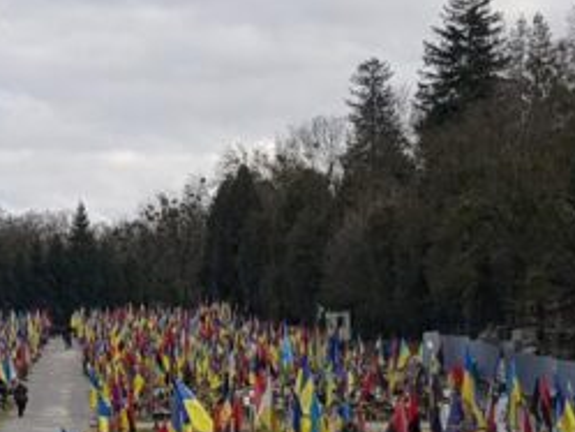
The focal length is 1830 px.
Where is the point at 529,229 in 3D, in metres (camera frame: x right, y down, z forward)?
(8.01, 0.46, 61.72)

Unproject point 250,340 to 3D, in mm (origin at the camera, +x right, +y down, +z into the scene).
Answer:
(-1490, 5003, 73503)

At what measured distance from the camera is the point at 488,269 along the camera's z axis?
70.6 metres

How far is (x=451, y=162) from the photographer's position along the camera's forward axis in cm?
7437

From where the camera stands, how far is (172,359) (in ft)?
215

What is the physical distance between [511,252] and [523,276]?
8.52ft

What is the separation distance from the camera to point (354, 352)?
70971mm

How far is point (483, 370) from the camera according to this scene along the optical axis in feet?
232

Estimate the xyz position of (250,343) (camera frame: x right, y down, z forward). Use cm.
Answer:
(-145, 496, 7156)

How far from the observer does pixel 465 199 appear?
2661 inches

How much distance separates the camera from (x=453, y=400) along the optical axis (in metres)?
40.9

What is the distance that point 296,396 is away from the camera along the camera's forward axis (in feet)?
126

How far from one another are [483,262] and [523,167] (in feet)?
22.6

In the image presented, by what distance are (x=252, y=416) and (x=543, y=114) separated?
37.2 m

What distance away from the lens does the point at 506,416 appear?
37.4 m
